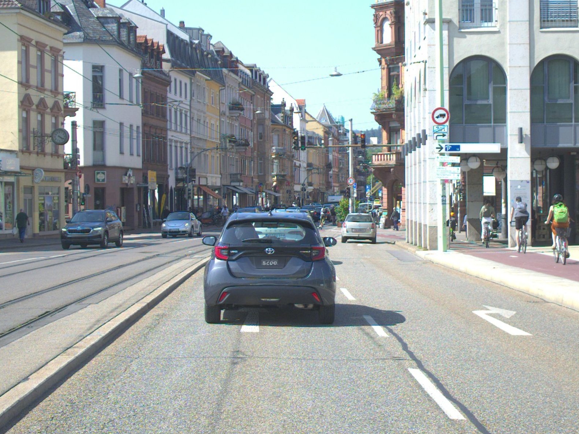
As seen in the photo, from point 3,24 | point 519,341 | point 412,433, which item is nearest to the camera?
point 412,433

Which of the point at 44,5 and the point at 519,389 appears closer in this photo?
the point at 519,389

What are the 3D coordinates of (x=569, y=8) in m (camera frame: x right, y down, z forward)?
(9.82, -7.27, 44.22)

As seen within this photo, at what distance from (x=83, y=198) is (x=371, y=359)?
66.3 meters

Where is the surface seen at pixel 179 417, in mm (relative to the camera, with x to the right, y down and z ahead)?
(-814, 1468, 9292)

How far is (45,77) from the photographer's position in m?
68.6

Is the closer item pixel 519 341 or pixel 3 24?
pixel 519 341

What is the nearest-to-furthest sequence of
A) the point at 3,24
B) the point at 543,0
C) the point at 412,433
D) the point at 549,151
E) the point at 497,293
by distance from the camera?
1. the point at 412,433
2. the point at 497,293
3. the point at 543,0
4. the point at 549,151
5. the point at 3,24

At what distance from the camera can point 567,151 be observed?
1972 inches

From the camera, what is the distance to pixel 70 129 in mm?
68346

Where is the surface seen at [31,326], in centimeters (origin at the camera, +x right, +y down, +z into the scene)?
(-324, 137, 1583)

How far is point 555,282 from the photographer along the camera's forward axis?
23286mm

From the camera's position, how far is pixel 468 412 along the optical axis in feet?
31.5

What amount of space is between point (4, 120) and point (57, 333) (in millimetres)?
53425

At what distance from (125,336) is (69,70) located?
2365 inches

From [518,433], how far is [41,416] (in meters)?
3.43

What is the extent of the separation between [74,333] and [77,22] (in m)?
61.6

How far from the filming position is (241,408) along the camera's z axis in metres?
9.71

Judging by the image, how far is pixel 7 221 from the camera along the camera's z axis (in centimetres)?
6602

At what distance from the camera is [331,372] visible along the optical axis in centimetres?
1198

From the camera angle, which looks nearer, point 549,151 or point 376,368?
point 376,368

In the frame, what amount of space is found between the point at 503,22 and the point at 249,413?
36.7 metres

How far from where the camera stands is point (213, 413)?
936cm
